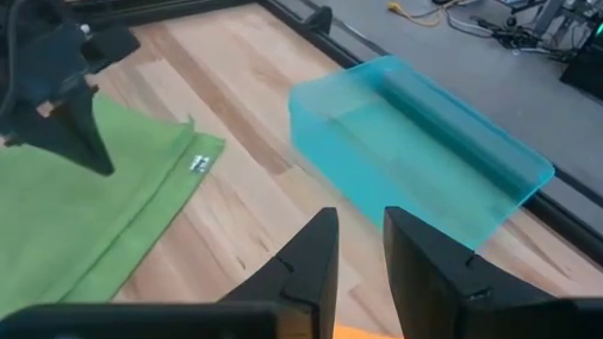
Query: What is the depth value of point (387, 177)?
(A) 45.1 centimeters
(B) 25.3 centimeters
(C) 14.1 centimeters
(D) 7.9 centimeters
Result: A
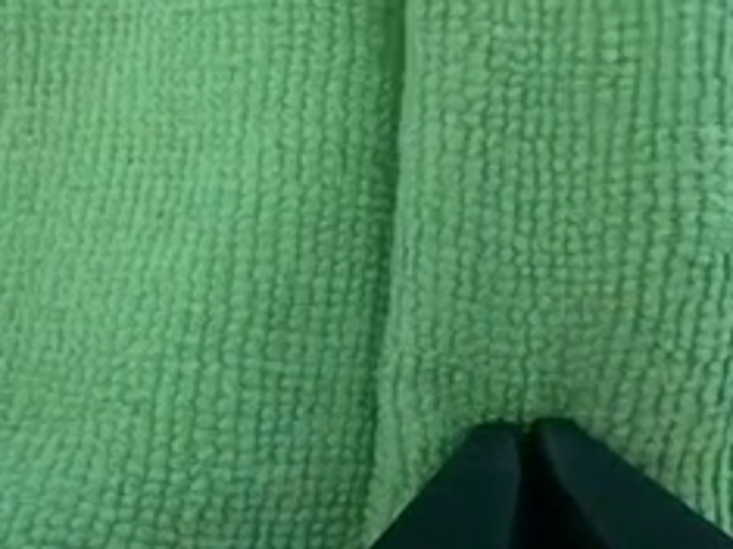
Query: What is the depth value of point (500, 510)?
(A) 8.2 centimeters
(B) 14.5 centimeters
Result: A
